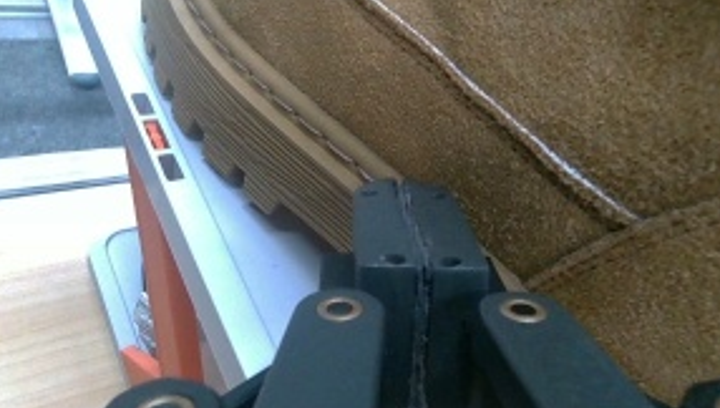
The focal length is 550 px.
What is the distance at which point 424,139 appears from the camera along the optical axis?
12.2 centimetres

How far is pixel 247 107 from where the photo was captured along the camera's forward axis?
14.2 cm

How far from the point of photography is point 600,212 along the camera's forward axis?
107 millimetres

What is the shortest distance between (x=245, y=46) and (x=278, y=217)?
4.6 centimetres

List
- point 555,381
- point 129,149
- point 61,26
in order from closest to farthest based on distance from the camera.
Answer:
point 555,381 → point 129,149 → point 61,26

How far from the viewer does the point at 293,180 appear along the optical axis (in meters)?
0.14

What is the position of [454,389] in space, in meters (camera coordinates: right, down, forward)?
(0.015, 0.030, 0.086)

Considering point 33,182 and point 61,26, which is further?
point 61,26

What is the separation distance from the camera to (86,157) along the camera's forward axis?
3.772 feet

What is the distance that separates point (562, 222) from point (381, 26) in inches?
2.35

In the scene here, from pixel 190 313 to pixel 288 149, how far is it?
6.3 centimetres

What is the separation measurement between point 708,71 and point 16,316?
1.005ft

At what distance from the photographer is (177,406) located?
61 millimetres

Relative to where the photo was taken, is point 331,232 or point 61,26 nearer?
point 331,232

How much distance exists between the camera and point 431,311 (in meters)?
0.09

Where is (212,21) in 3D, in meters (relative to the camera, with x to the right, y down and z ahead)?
(-0.040, -0.049, 0.151)

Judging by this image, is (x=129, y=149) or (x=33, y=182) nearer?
(x=129, y=149)

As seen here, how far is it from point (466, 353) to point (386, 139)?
6.4 cm

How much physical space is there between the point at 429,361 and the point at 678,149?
60 mm

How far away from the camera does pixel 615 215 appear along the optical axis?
4.15 inches

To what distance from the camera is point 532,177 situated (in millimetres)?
115

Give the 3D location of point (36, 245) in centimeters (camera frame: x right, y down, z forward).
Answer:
(-18.0, 2.3, 30.3)

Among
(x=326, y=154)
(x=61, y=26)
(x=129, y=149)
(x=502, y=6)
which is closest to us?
(x=502, y=6)
